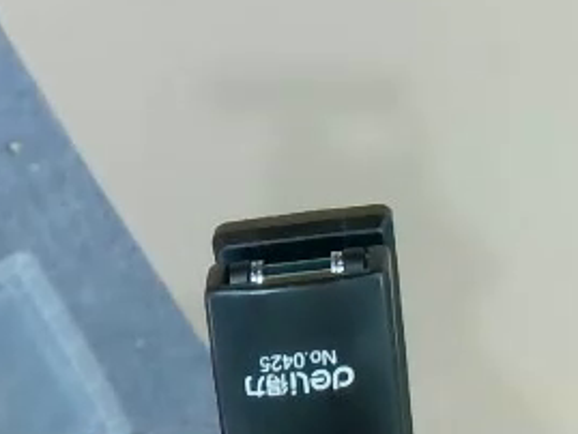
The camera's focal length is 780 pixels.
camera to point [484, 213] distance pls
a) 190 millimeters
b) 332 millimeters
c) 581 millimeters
b
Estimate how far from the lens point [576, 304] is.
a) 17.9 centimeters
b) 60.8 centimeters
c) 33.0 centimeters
c
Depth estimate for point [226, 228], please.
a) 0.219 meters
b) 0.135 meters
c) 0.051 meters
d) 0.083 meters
b
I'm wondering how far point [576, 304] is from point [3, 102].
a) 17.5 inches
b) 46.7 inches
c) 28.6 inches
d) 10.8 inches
b
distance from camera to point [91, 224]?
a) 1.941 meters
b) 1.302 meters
b
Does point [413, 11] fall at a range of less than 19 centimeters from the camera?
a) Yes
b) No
b
